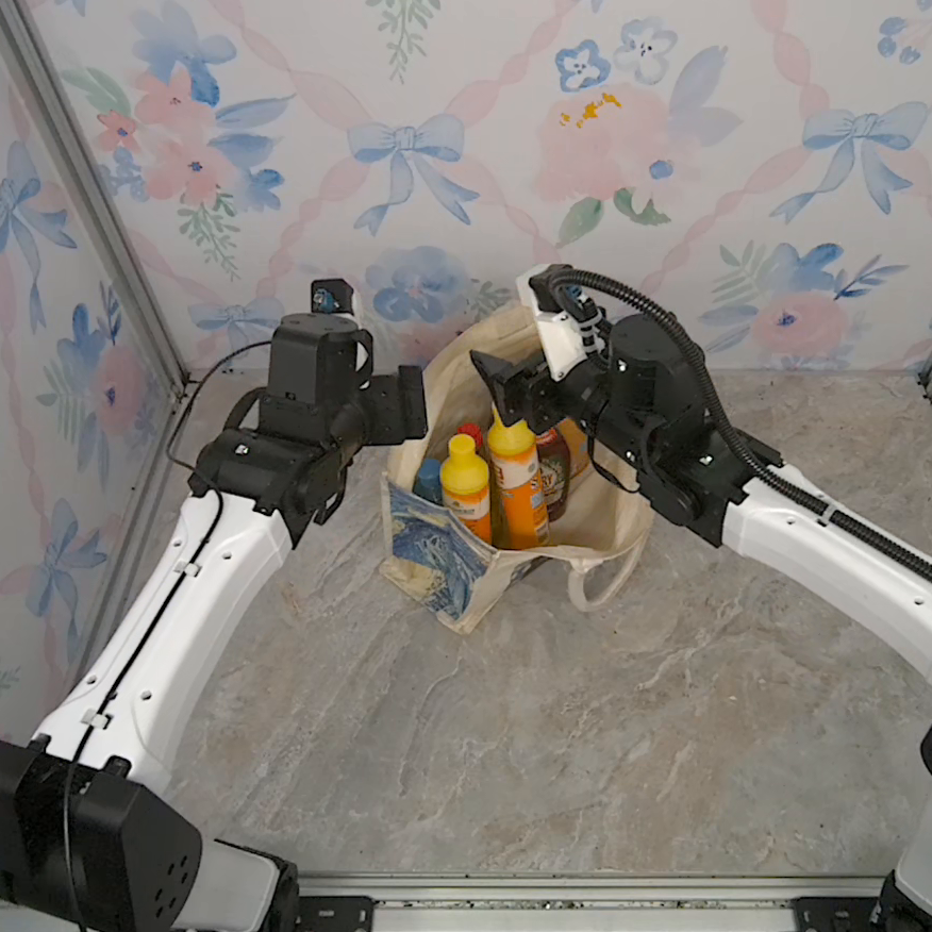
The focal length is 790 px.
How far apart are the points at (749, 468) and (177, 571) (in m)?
0.386
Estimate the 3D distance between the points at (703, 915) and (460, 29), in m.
0.971
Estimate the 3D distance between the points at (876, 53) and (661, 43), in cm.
24.5
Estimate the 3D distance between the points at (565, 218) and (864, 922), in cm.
86.9
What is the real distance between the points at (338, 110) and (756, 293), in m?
0.629
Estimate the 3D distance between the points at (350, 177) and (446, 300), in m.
0.231
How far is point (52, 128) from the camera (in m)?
0.918
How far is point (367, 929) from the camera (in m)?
0.761
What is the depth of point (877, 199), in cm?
104.8
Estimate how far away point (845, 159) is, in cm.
100.5
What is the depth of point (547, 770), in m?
0.863
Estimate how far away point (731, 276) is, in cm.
113.7
